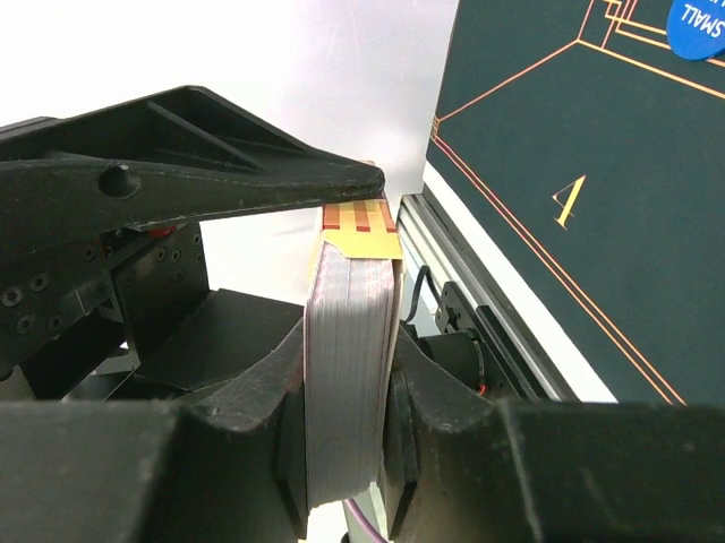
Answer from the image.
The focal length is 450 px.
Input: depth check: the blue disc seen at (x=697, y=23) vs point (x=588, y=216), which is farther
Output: point (x=588, y=216)
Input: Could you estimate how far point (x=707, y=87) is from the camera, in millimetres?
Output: 236 mm
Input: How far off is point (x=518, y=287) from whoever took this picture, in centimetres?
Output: 41.3 cm
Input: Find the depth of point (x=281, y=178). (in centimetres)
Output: 13.7 cm
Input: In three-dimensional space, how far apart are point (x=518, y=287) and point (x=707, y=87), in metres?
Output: 0.215 m
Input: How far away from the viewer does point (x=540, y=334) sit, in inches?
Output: 15.2 in
